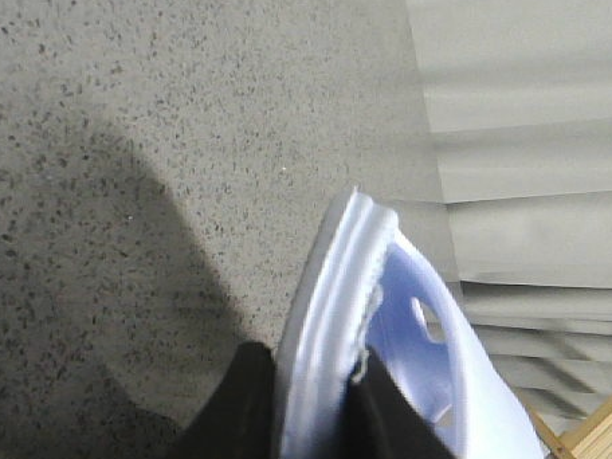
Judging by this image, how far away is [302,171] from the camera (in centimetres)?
36.3

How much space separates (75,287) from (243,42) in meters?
0.146

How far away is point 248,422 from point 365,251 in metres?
0.037

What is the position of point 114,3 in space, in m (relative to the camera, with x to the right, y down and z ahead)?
(-0.060, -0.071, 0.207)

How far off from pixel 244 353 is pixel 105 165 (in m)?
0.116

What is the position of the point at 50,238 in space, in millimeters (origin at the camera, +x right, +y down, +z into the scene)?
(-70, 2, 183)

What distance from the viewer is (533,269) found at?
3.077ft

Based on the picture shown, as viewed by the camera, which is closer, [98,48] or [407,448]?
[407,448]

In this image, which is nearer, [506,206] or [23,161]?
[23,161]

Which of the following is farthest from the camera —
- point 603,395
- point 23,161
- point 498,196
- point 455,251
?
point 603,395

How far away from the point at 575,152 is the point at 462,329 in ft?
2.135

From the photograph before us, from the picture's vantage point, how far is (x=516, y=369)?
3.978 feet

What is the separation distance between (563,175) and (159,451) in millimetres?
640

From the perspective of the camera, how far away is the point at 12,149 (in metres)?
0.170

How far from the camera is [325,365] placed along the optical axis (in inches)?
3.89

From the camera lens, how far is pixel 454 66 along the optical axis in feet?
2.188

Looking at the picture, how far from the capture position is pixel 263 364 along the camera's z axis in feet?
0.338

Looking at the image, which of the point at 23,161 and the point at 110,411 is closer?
the point at 23,161

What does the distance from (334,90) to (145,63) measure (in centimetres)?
20.5

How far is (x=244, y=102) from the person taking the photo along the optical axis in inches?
11.60

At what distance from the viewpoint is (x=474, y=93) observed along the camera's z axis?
0.682 meters

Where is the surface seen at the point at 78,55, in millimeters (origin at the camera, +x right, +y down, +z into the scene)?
(-66, -51, 192)

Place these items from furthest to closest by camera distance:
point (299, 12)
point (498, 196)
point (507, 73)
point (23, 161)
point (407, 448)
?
1. point (498, 196)
2. point (507, 73)
3. point (299, 12)
4. point (23, 161)
5. point (407, 448)
